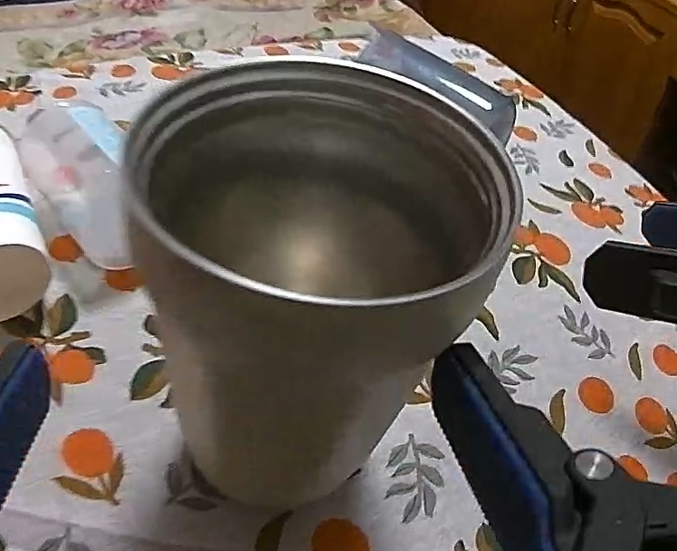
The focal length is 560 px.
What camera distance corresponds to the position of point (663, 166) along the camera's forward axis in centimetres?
135.2

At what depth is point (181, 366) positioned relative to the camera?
128 millimetres

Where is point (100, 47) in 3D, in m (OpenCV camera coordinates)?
(-0.475, -0.459, 0.984)

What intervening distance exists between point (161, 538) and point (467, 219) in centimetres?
14.6

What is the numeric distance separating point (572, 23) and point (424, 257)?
61.47 inches

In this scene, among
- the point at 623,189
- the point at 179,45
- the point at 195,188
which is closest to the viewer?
the point at 195,188

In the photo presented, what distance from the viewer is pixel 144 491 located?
7.29 inches

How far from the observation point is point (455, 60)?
491 millimetres

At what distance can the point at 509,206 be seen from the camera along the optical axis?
0.120 metres

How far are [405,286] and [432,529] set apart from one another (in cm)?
10.1

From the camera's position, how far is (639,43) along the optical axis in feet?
3.971

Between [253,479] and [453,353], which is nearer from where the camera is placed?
[453,353]

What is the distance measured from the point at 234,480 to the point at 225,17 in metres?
1.211

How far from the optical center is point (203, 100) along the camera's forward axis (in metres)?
0.134

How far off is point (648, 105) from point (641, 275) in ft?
4.618

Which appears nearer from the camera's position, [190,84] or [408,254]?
[190,84]

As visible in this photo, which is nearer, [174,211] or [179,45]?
[174,211]

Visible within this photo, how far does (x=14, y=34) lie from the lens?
38.55 inches

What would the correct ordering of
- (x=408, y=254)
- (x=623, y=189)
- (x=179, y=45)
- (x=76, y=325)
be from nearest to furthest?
(x=408, y=254) → (x=76, y=325) → (x=623, y=189) → (x=179, y=45)

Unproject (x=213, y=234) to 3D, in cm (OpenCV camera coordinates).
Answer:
(-3.4, -1.1, 14.6)

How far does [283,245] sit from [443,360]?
0.209 ft

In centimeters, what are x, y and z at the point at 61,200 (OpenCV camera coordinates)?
(-12.8, -3.3, 23.5)

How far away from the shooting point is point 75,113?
0.812 feet
